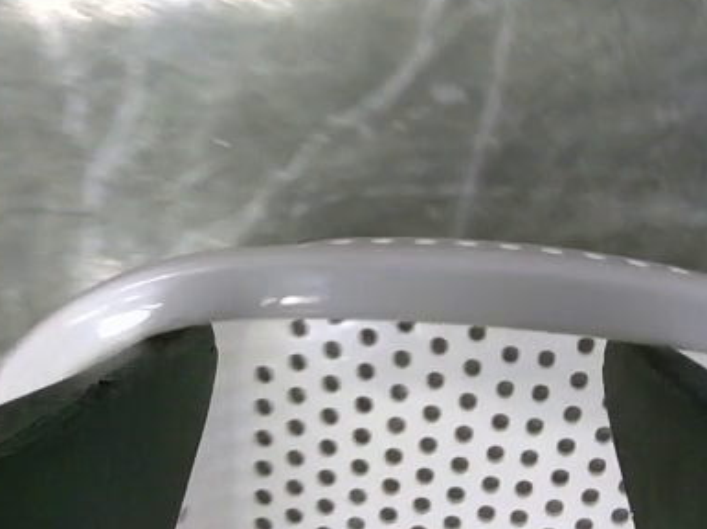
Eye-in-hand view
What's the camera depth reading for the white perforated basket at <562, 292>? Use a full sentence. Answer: The z-distance from the camera to the white perforated basket at <562, 292> is 109 millimeters.
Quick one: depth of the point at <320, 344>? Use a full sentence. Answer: From the viewpoint of this photo, the point at <320, 344> is 204 millimeters away.
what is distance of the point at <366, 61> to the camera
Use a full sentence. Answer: From the viewpoint of this photo, the point at <366, 61> is 187 millimeters away.
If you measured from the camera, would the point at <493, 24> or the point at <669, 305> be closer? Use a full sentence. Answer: For the point at <493, 24> versus the point at <669, 305>, closer to the camera is the point at <669, 305>.
